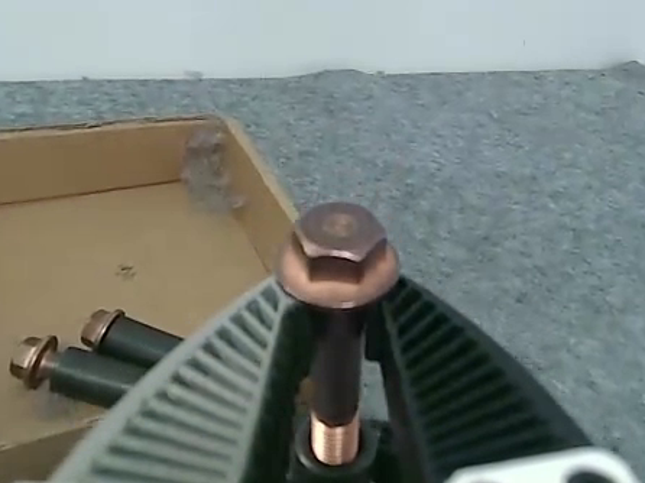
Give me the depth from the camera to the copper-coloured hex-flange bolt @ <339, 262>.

9.8 cm from the camera.

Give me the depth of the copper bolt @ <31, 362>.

22.9 cm from the camera.

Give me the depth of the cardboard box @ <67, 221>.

30.9 cm from the camera.

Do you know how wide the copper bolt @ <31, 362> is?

Around 1.3 cm, I'd say.

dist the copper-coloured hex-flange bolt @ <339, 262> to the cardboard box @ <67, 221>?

About 25.6 cm.

